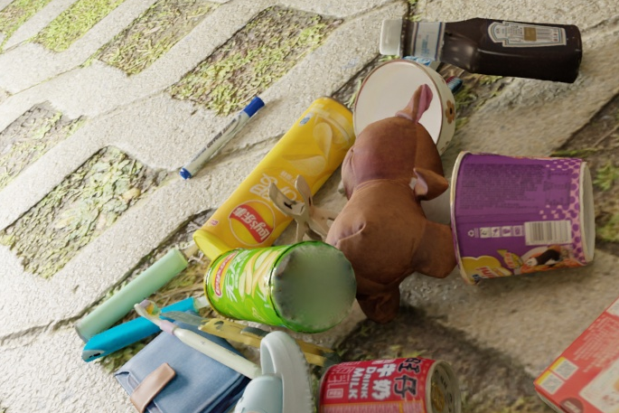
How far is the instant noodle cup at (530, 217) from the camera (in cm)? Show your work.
Edges: (448, 217), (595, 217)
Physical size across the view ≈ 11.8 cm
Apparent size = 595 - 448 = 147 px
Focal length ≈ 830 px
Distance = focal length × physical size / apparent size = 830 × 11.8 / 147 = 66.6 cm
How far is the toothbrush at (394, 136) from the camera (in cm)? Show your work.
Edges: (423, 84), (423, 200)
Physical size across the view ≈ 12.5 cm
Apparent size = 200 - 84 = 116 px
Distance = focal length × physical size / apparent size = 830 × 12.5 / 116 = 89.4 cm
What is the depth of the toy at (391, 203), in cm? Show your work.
Edges: (424, 85), (378, 322)
Physical size across the view ≈ 21.6 cm
Apparent size = √((424 - 378)² + (322 - 85)²) = 241 px
Distance = focal length × physical size / apparent size = 830 × 21.6 / 241 = 74.4 cm
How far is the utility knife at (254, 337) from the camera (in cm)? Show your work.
Edges: (163, 312), (339, 361)
Physical size across the view ≈ 16.7 cm
Apparent size = √((339 - 163)² + (361 - 312)²) = 183 px
Distance = focal length × physical size / apparent size = 830 × 16.7 / 183 = 75.7 cm
